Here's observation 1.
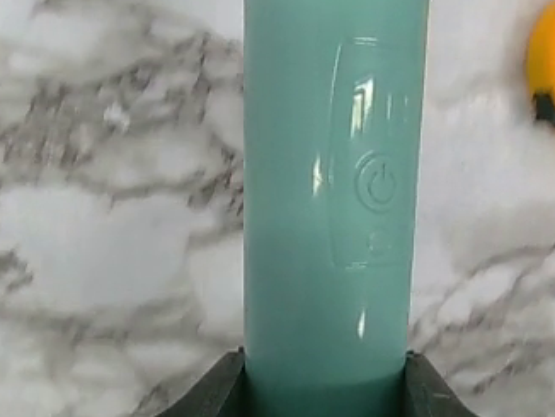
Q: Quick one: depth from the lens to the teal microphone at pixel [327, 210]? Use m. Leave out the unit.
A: 0.115
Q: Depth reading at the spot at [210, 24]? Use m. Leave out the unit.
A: 0.218
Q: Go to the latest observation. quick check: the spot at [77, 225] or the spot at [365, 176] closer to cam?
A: spot at [365, 176]
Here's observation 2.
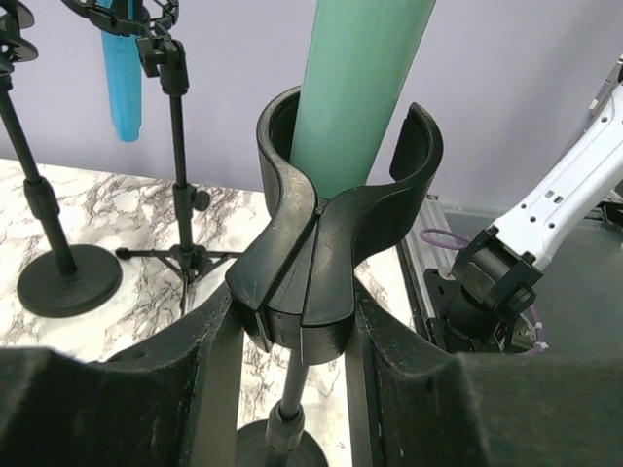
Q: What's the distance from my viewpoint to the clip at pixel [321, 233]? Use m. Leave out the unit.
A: 0.117
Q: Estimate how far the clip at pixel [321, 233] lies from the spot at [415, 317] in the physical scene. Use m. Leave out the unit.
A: 0.436
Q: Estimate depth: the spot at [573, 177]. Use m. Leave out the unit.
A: 0.379
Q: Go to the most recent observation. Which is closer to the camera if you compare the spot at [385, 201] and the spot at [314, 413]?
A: spot at [385, 201]
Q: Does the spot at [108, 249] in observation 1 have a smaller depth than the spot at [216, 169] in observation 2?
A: yes
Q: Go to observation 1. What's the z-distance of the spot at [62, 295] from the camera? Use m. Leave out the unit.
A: 0.218
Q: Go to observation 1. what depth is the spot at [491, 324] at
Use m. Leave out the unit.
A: 0.242
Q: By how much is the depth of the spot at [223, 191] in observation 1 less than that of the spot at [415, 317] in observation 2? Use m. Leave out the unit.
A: 0.294
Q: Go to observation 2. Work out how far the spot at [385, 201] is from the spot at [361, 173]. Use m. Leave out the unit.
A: 0.021
